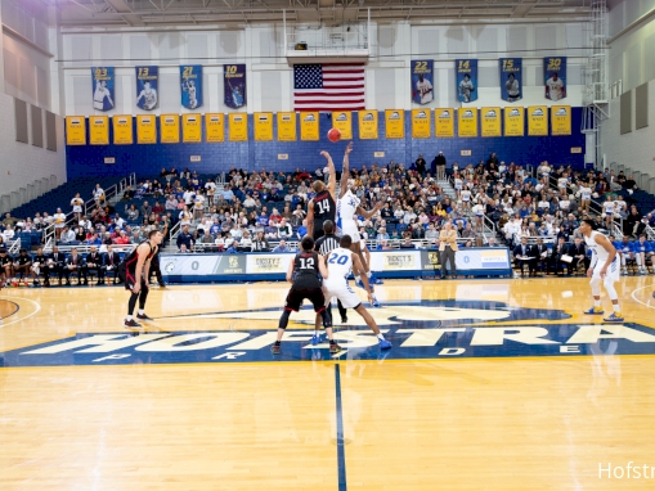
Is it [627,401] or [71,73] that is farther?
[71,73]

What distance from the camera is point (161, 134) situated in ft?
109

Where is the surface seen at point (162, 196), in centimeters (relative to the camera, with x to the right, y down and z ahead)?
(-770, -232, 3002)

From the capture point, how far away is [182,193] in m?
29.7

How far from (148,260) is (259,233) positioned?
10873 millimetres

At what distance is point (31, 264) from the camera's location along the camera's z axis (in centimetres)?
2250

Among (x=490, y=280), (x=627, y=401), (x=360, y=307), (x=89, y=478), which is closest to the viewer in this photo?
(x=89, y=478)

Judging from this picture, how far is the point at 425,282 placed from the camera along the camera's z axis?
19566 millimetres

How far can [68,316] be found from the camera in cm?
1314

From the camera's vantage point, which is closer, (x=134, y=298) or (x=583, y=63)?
(x=134, y=298)

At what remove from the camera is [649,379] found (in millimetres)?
6605

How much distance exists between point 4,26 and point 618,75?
28451 millimetres

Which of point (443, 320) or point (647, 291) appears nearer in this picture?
point (443, 320)

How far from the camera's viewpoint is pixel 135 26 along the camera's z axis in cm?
3293

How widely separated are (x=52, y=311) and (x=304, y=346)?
25.5 feet

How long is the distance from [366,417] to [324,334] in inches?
170

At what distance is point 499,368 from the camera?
24.2 feet

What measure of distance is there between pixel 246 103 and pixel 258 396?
2830 centimetres

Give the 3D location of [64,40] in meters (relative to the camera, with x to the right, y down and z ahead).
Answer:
(-13.49, -10.55, 33.02)

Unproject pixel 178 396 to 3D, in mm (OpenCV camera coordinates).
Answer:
(-1486, 1505, 6397)

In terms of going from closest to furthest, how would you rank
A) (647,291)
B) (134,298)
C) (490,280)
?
(134,298) → (647,291) → (490,280)

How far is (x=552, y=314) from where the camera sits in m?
11.8

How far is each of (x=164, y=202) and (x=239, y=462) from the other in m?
26.0
